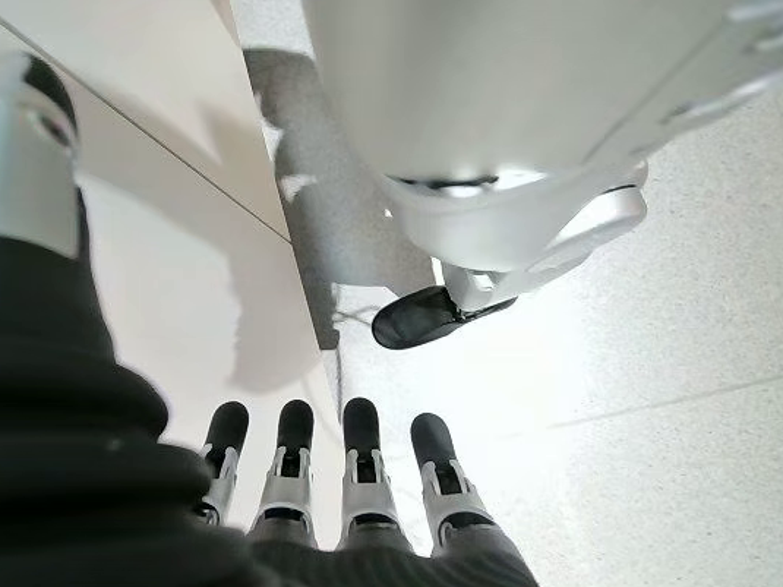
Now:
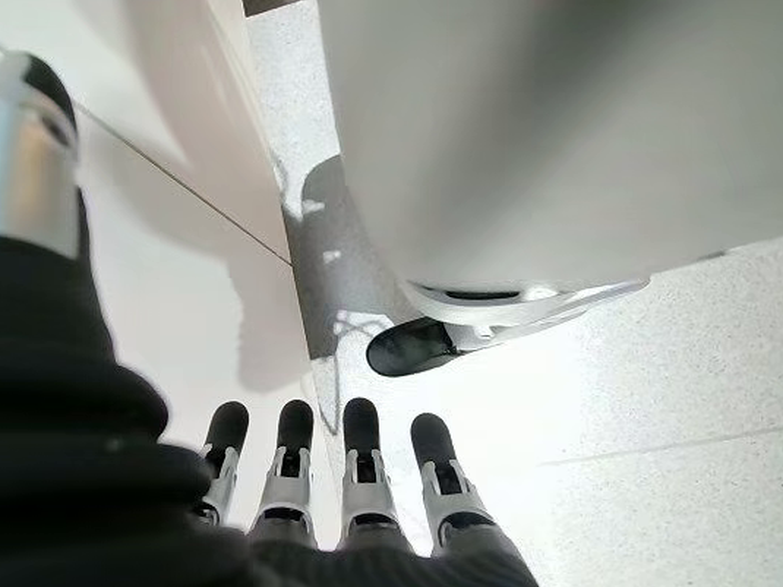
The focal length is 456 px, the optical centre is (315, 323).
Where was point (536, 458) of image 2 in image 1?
[547, 421]
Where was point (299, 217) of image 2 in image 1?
[296, 195]
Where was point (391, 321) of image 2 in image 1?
[395, 294]
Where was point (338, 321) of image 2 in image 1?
[341, 297]
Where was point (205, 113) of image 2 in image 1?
[194, 86]
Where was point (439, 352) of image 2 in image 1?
[445, 320]
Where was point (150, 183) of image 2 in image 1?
[143, 151]
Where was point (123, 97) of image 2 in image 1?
[111, 63]
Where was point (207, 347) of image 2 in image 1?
[212, 316]
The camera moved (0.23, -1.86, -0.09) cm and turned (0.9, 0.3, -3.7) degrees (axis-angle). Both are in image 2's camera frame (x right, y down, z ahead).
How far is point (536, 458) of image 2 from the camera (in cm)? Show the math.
Same point in image 1: (547, 421)
Lens distortion: small
Corrected for the turn = (547, 421) rotated by (-0.9, -0.3, 3.7) degrees = (538, 443)
Disparity in y = 443 - 458 = -15 px
Pixels from centre = 443 - 323 = 120 px
Depth = (focal length * move down - pixels from centre * move ahead) / disparity = (456 * (-1.86) - 120 * (-0.09)) / (-15) = (-848.16 - (-10.8)) / (-15) = -837.36 / (-15) = 55.8 cm
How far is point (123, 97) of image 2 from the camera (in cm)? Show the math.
Same point in image 1: (111, 63)
Lens distortion: too large to triangulate
Depth by eye: about 24.9 cm
